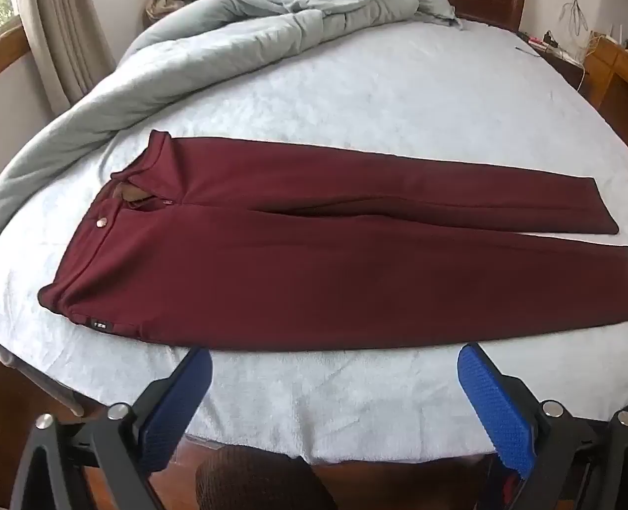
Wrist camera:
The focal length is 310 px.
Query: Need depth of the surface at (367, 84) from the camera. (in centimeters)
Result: 67.0 centimeters
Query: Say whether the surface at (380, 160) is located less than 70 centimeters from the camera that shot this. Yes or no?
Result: yes
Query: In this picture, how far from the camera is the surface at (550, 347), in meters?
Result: 0.270 meters
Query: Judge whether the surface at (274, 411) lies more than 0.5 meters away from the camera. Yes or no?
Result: no
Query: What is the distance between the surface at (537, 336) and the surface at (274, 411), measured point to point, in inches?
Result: 12.0 inches
